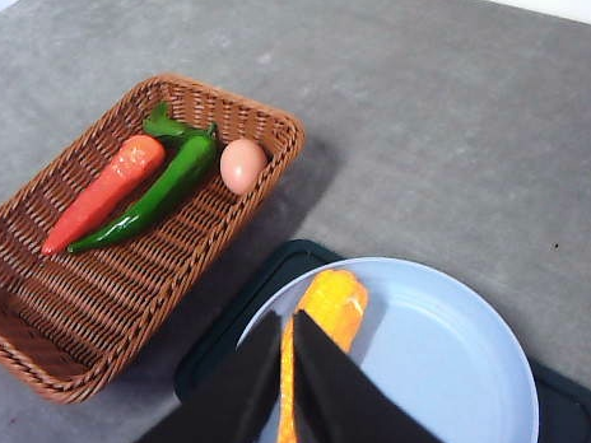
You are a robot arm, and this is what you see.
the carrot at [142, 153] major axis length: 13.9 cm
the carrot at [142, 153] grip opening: 3.0 cm
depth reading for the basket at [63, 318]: 47.3 cm
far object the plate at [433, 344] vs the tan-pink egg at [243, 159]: The tan-pink egg
